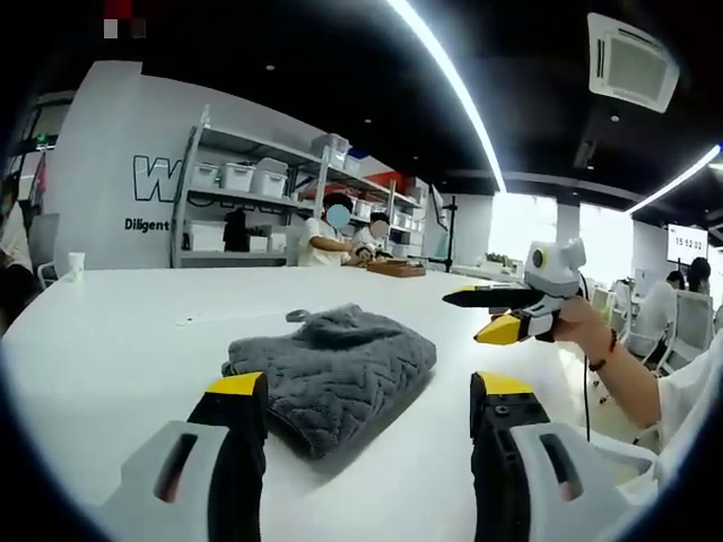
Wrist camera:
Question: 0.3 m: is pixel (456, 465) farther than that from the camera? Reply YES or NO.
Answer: NO

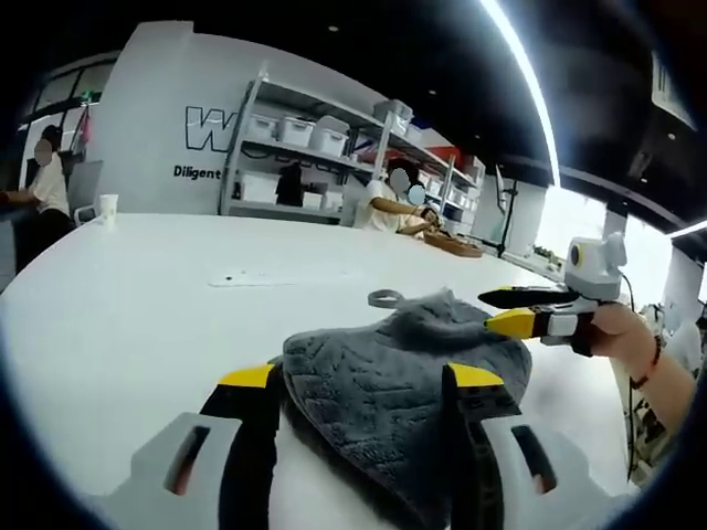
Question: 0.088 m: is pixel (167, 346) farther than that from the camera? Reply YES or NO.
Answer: YES

